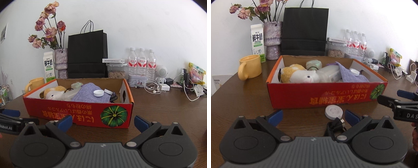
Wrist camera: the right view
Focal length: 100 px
Is it the small black plug at (337, 124) or the milk carton at (258, 42) that's closer to the camera?
The small black plug.

What depth would a depth sensor at the camera report for the yellow mug at (249, 67)?
30.3 cm.

Which is the closer of the two, the red cardboard box at (327, 94) or the purple cloth at (350, 75)?
The red cardboard box.

